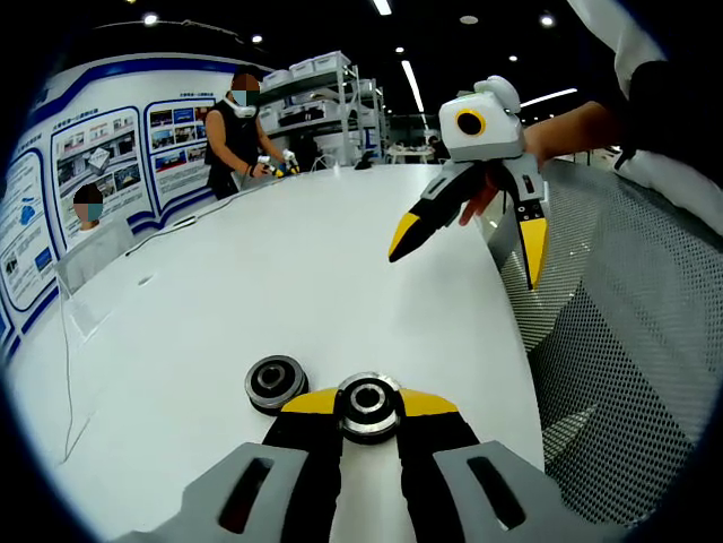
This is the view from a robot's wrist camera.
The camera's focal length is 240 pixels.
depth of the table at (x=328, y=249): 0.35 metres
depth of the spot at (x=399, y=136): 4.92 metres
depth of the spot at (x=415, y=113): 4.61 metres
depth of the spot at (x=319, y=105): 1.82 metres
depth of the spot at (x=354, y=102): 2.18 metres
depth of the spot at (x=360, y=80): 2.30 metres
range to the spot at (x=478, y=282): 0.24 metres
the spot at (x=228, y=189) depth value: 1.23 metres
